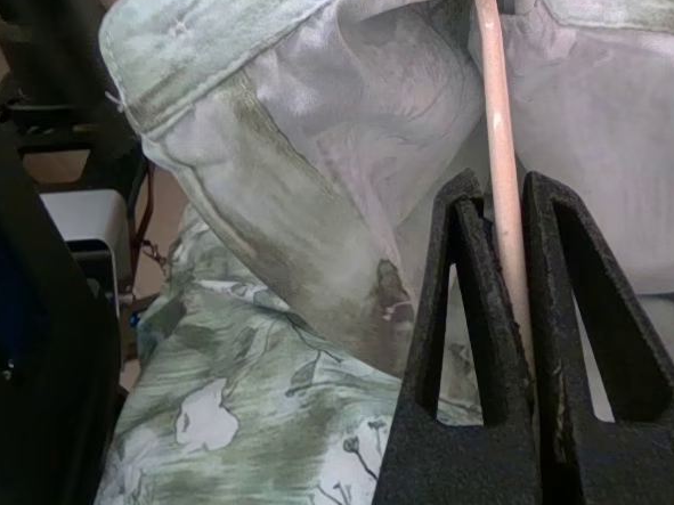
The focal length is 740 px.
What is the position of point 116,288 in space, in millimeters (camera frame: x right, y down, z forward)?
(-155, 26, 562)

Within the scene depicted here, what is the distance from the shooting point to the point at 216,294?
0.43 meters

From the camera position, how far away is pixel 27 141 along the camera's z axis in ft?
2.23

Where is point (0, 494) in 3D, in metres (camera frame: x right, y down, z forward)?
(-0.161, 0.117, 0.390)

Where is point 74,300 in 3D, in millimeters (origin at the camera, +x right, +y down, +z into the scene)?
(-161, 30, 494)

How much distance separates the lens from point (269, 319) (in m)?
0.40

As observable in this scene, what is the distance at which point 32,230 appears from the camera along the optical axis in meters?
0.45

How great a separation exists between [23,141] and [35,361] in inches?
11.56

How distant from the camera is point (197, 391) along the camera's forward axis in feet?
1.33

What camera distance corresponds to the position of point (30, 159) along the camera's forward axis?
2.230 ft

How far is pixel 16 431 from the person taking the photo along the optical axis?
40.8cm

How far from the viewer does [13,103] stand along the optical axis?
69.5cm

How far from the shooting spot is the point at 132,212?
61.1 centimetres
